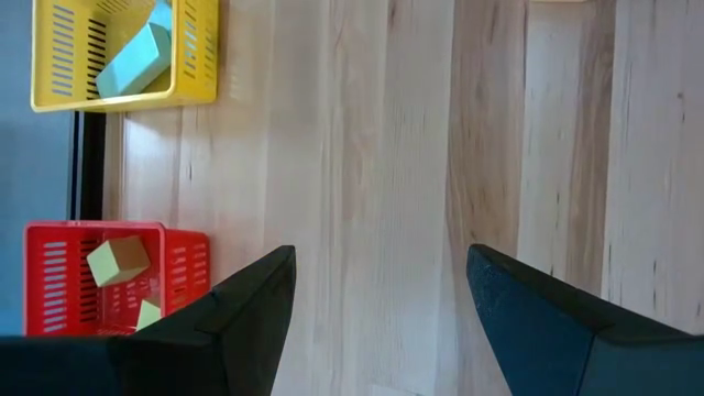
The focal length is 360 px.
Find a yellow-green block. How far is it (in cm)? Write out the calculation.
Position in the image: (118, 260)
Endpoints: (110, 240), (125, 280)
Size in the image = √((125 − 110)² + (280 − 240)²) = 43 px
Actual size ≈ 3.7 cm
Depth = focal length × actual size ÷ size in the image = 360 × 3.7 ÷ 43 = 31.0 cm
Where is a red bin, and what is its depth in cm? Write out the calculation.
Position in the image: (72, 308)
Endpoints: (24, 278), (209, 278)
Size in the image = 209 − 24 = 185 px
Actual size ≈ 15.1 cm
Depth = focal length × actual size ÷ size in the image = 360 × 15.1 ÷ 185 = 29.4 cm
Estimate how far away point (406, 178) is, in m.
0.237
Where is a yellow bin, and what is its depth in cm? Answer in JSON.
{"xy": [84, 29], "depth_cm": 31.4}
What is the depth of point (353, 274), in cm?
25.0
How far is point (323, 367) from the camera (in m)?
0.257
